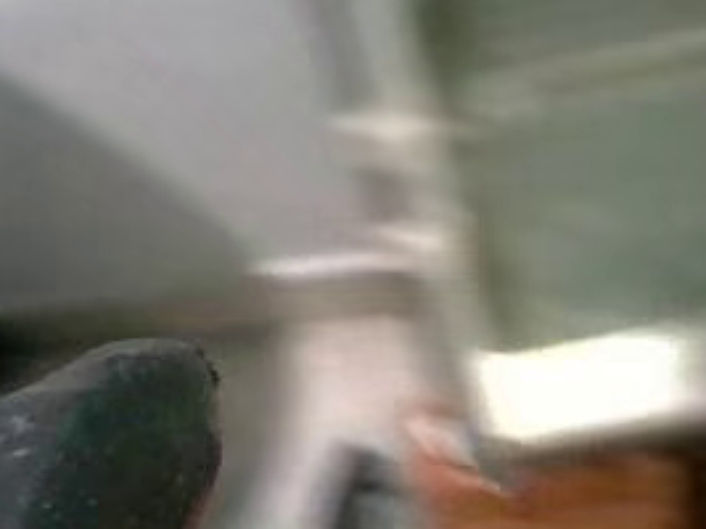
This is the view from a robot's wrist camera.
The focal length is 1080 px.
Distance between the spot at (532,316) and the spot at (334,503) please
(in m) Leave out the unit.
0.36
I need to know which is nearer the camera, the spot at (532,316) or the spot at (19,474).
spot at (19,474)
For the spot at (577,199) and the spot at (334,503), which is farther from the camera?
spot at (334,503)
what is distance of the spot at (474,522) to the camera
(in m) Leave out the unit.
0.85
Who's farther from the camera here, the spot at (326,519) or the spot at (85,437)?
spot at (326,519)
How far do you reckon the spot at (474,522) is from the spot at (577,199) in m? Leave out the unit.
0.28
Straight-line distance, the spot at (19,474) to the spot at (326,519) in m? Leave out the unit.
1.01
